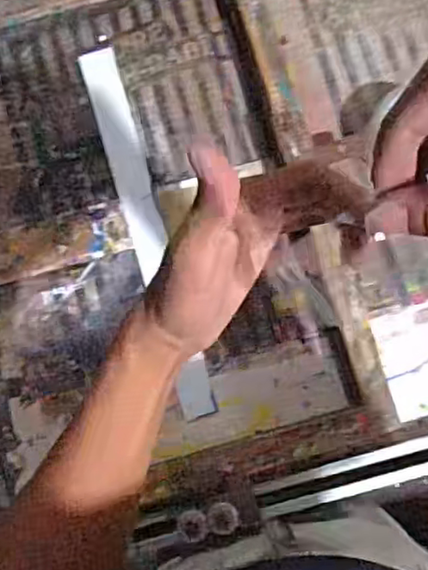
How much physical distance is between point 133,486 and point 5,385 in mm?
338

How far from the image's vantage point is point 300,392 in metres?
0.670

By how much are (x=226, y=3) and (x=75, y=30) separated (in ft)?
0.570

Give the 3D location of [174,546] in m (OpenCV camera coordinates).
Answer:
(-0.038, 0.249, 0.585)

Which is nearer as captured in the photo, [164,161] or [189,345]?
[189,345]

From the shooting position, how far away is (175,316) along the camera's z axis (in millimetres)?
341

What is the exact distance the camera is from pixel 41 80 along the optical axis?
2.311 ft

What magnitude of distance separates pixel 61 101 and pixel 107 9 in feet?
0.387

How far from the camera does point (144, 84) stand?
0.706 meters

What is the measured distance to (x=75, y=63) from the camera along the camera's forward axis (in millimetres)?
704

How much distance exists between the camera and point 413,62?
28.31 inches

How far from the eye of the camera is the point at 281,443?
2.033ft

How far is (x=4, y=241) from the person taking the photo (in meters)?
0.674

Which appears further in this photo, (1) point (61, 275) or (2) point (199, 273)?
(1) point (61, 275)

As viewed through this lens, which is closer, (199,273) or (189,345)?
(199,273)

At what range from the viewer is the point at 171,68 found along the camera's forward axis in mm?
713

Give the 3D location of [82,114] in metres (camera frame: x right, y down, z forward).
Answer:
(-0.150, -0.193, 0.702)

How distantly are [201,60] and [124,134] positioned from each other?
0.398 feet

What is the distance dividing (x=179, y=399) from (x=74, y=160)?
0.952 feet

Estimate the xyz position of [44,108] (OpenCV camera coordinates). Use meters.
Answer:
(-0.194, -0.200, 0.701)

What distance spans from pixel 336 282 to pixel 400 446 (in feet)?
0.585

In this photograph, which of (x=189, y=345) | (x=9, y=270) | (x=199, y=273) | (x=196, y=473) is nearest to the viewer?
(x=199, y=273)

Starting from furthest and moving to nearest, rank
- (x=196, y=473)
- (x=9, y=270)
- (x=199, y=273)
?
1. (x=9, y=270)
2. (x=196, y=473)
3. (x=199, y=273)
